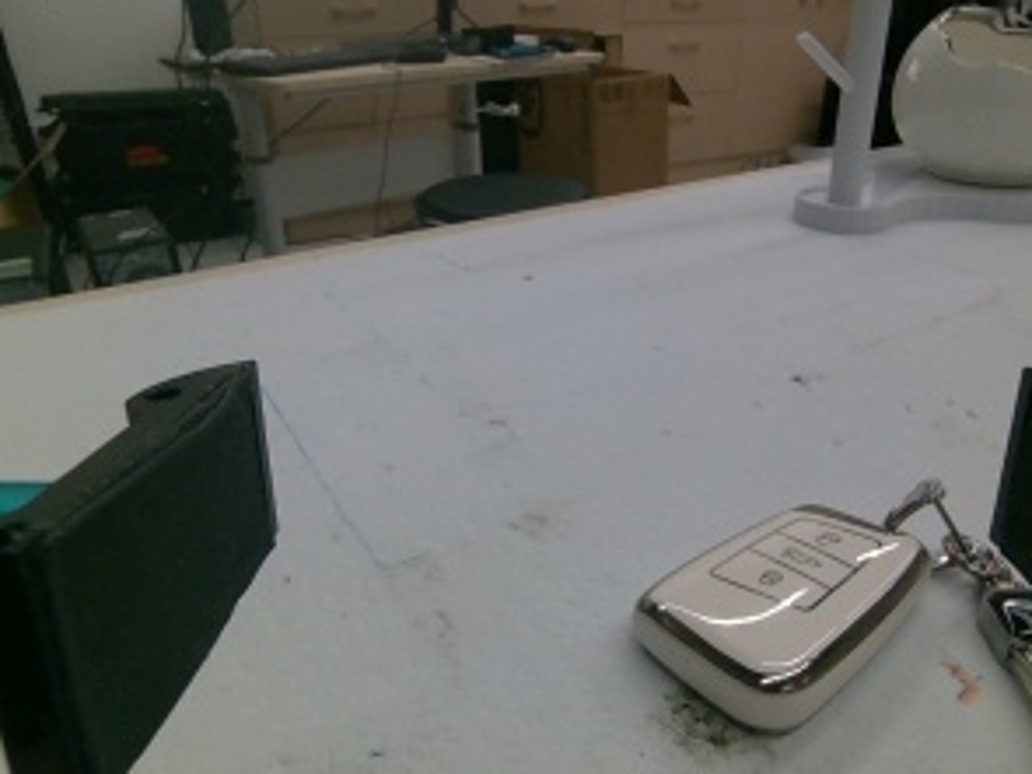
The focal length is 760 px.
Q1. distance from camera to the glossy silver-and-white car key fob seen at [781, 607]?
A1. 16.0 centimeters

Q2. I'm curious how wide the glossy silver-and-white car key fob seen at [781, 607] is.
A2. 3.8 centimeters

